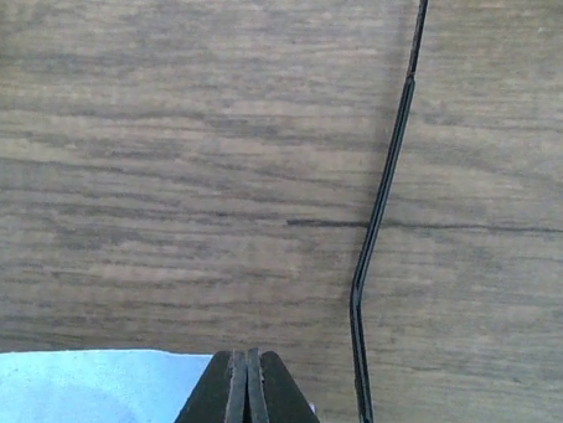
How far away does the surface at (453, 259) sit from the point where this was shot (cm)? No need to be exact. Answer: 14
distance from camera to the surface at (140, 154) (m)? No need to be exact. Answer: 0.15
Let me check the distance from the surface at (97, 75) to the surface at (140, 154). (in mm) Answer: 32
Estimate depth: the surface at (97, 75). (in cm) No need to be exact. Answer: 15
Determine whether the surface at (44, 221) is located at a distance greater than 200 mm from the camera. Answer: No.
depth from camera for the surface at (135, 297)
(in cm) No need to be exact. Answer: 14
